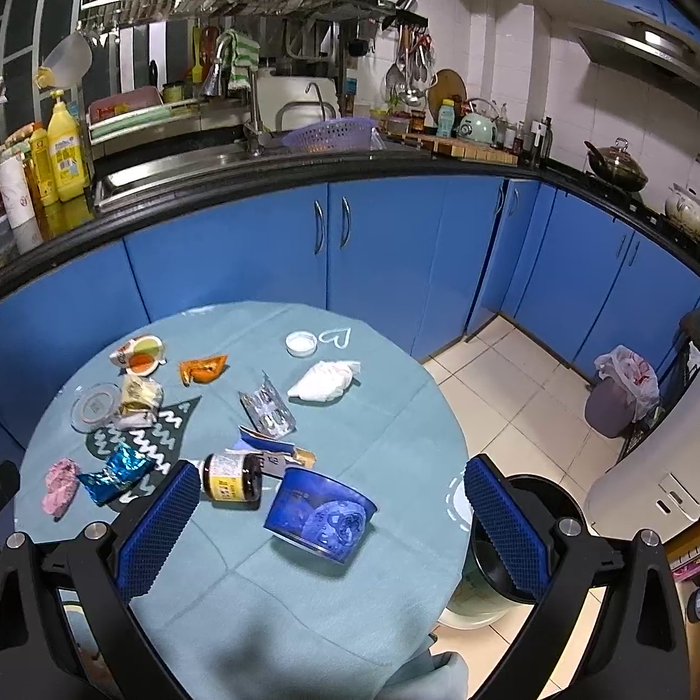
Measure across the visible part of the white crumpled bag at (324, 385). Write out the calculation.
Physical span: about 4.8 cm
Edges: (324, 361), (324, 402)
Apparent span = 402 - 361 = 41 px
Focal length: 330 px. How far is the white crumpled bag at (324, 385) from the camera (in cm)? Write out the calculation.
Depth = focal length * physical span / apparent span = 330 * 4.8 / 41 = 38.6 cm
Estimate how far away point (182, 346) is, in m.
0.440
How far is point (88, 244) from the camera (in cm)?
35.3
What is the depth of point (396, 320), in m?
0.955
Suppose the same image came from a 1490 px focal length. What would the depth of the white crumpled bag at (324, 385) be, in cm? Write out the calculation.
Depth = focal length * physical span / apparent span = 1490 * 4.8 / 41 = 174.4 cm
